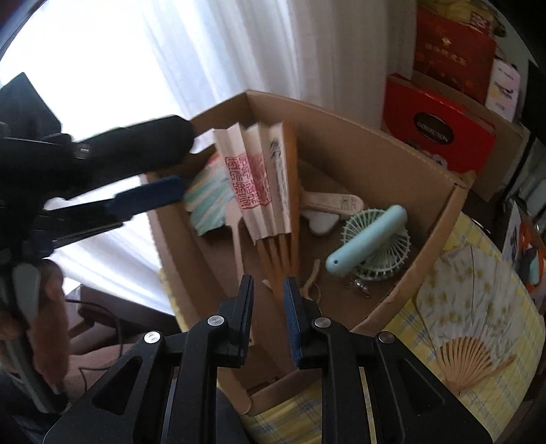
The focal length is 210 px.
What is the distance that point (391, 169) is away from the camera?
0.186 metres

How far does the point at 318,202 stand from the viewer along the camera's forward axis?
254 mm

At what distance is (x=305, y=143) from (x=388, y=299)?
0.854ft

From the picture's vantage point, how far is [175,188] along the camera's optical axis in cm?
13.4

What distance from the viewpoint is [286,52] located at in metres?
0.226

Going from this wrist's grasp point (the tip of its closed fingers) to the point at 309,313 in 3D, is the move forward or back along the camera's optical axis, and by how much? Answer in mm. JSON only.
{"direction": "back", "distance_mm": 47}

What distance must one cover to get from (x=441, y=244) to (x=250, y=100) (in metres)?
0.366

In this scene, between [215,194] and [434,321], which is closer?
[434,321]

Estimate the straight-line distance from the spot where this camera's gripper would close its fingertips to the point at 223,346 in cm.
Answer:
6.6

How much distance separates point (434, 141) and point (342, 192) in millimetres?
372

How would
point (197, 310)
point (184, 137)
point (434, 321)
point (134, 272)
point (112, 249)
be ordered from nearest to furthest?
point (184, 137), point (197, 310), point (434, 321), point (112, 249), point (134, 272)

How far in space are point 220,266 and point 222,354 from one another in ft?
0.669

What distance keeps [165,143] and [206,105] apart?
1.099 feet

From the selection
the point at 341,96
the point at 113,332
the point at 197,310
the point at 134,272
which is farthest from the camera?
the point at 134,272

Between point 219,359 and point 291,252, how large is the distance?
145 millimetres

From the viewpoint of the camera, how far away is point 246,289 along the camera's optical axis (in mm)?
97

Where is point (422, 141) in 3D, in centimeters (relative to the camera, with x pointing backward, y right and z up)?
(-40.8, 40.8, 22.4)

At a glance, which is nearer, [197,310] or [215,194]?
[197,310]

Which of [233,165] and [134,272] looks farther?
[134,272]

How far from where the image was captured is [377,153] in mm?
190

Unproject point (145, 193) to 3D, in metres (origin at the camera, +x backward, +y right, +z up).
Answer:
(-0.124, -0.083, 0.022)

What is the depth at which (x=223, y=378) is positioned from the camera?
0.091m

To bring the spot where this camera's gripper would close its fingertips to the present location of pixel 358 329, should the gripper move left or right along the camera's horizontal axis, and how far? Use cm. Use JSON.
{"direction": "right", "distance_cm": 4.6}

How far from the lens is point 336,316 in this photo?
0.195 m

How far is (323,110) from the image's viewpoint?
0.223 metres

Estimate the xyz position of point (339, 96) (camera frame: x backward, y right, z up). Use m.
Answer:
(-0.296, 0.124, 0.224)

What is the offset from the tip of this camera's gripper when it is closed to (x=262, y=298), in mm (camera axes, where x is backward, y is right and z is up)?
(-96, -7, -43)
